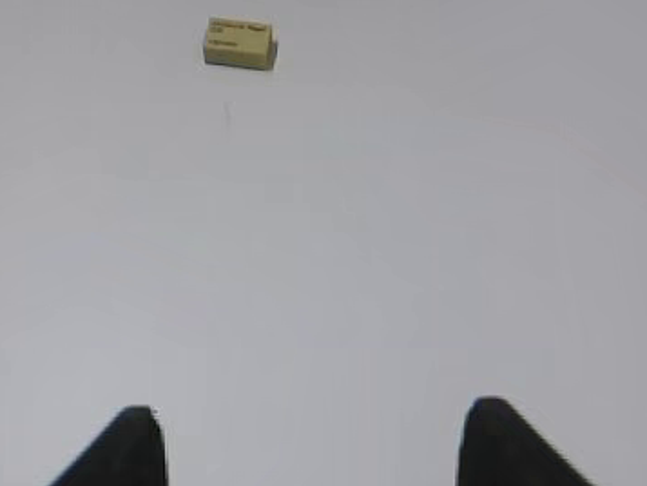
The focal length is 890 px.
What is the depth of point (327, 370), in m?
0.356
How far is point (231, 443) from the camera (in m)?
0.340
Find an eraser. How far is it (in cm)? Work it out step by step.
Pixel: (236, 42)
Opposite edges: (206, 39), (274, 48)
Span in the image = sqrt((274 - 206)**2 + (48 - 39)**2) = 69 px
Real span ~ 3.4 cm
Depth = focal length * real span / span in the image = 890 * 3.4 / 69 = 43.9 cm
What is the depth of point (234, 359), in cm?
35.7
